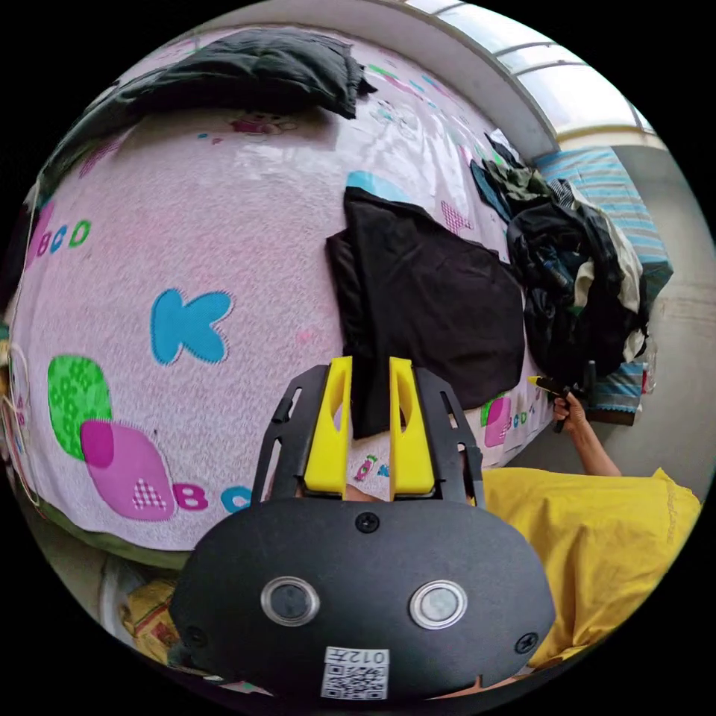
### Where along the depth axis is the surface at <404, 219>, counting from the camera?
About 32.7 cm.

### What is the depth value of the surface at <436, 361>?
About 37.1 cm.

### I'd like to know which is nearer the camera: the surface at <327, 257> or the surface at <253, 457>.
The surface at <253, 457>.

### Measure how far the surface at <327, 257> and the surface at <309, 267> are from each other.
About 3.3 cm.

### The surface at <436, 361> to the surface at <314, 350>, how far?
About 22.3 cm.

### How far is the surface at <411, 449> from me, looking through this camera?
About 7.3 cm.

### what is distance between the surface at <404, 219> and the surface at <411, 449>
About 39.6 cm.

